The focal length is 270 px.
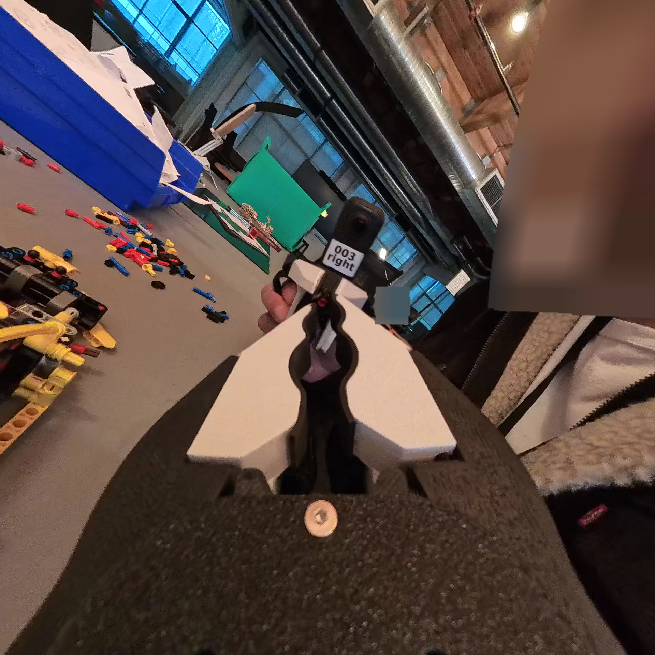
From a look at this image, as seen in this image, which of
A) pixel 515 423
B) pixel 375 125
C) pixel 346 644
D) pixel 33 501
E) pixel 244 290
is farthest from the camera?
pixel 375 125

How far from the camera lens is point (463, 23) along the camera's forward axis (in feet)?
9.362

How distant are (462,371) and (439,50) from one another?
4.615m

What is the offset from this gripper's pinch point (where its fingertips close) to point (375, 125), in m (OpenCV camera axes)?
(0.787, -3.299, 4.359)

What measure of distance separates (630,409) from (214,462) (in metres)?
0.276

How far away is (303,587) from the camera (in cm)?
4.2

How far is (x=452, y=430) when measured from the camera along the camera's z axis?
70 millimetres

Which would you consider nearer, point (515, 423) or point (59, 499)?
point (59, 499)

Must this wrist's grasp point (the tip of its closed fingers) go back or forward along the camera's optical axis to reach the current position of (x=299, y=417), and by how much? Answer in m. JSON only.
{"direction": "back", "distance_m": 0.080}

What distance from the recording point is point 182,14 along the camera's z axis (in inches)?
186.39

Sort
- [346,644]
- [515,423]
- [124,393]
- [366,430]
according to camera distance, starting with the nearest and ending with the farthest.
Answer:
[346,644] → [366,430] → [124,393] → [515,423]

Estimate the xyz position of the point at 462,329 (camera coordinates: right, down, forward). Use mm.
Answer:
(168, 2, 343)

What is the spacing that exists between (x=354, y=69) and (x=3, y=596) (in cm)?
572.5

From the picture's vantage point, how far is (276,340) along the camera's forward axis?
10.1 centimetres

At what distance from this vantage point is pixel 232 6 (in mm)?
4659

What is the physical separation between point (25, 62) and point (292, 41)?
609.9 cm

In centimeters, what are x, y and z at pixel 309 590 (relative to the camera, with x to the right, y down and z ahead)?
(-0.3, 4.0, 4.2)

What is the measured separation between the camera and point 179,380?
0.773ft

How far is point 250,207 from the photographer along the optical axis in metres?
1.203

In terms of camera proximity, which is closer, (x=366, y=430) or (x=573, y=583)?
(x=573, y=583)

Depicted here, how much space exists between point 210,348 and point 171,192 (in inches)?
11.90

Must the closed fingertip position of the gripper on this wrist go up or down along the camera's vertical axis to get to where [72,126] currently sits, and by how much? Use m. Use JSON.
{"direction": "up", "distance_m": 0.228}

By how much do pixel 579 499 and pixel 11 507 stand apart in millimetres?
323

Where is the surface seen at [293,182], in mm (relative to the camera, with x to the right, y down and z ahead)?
(-158, -674, 1276)

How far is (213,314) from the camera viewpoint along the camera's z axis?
1.145 feet

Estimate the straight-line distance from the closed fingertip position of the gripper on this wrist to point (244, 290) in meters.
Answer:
0.398

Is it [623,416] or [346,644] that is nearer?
[346,644]
